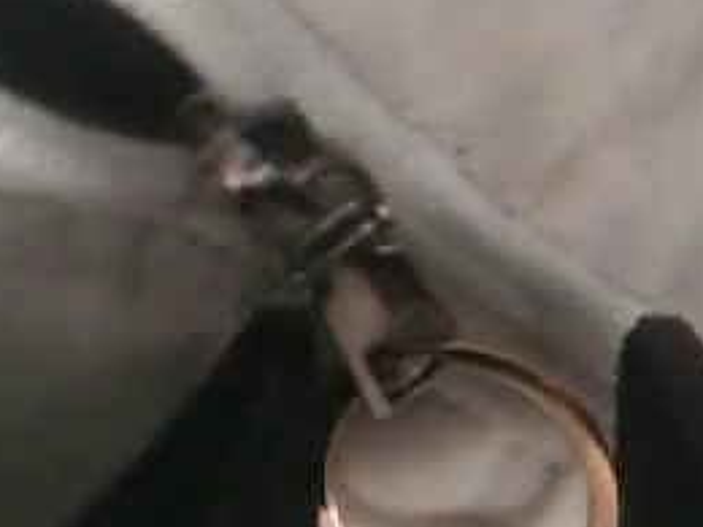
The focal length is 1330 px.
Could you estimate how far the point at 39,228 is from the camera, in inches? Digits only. 4.7
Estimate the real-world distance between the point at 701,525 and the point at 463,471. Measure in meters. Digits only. 0.045
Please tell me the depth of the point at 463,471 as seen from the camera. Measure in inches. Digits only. 5.2
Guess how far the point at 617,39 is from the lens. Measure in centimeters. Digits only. 13.2
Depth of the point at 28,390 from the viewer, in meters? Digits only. 0.121
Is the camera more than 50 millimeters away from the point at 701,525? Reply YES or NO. YES
